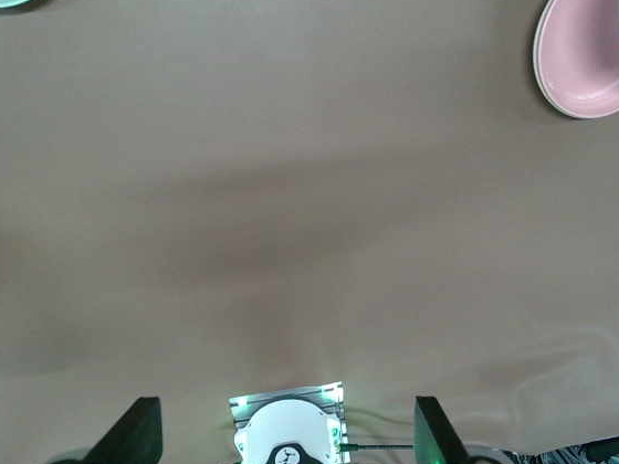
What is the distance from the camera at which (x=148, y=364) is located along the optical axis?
67.2 centimetres

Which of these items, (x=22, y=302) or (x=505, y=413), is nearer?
(x=22, y=302)

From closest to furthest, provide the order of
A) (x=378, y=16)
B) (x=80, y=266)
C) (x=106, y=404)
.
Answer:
(x=378, y=16) → (x=80, y=266) → (x=106, y=404)

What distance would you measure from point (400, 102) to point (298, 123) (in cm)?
13.7

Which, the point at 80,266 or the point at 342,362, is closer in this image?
the point at 80,266

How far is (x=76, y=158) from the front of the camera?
54.9 centimetres

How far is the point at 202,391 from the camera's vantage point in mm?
702

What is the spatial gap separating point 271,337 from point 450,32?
1.648ft

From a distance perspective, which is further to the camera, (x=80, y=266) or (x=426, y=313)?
(x=426, y=313)

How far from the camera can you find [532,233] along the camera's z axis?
662 mm

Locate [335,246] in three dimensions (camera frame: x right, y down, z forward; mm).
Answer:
(38, 22, 632)

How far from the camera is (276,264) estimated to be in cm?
63.3

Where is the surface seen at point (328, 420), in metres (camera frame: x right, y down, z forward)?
(0.034, 0.329, 0.736)

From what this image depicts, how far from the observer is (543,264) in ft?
2.249

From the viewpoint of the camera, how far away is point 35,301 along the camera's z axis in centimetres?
61.3

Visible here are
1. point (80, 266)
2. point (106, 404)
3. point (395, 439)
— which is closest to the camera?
point (80, 266)

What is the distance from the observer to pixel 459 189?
0.622 m

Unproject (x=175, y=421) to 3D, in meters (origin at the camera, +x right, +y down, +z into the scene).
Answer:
(-0.228, 0.322, 0.719)

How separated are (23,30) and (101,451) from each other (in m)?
0.546

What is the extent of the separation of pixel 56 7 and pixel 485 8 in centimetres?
50.8

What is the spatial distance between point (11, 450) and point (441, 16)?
929 mm

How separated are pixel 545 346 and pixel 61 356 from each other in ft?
2.649

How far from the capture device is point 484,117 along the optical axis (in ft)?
1.928
